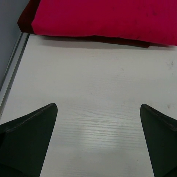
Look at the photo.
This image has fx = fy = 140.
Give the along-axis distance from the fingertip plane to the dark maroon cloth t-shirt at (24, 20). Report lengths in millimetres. About 193 millimetres.
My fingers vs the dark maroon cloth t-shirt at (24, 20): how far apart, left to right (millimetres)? Left: 145 millimetres.
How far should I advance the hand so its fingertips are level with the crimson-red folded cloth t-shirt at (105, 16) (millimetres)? About 170 millimetres.
